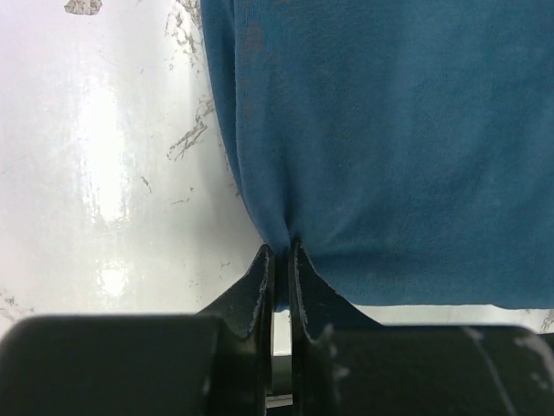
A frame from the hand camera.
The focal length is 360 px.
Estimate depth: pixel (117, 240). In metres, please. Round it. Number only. 0.14
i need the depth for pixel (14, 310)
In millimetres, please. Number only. 137
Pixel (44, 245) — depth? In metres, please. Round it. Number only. 0.13
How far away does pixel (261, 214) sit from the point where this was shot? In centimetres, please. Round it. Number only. 14
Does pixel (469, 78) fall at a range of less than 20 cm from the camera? yes
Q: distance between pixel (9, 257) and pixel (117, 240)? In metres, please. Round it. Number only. 0.04
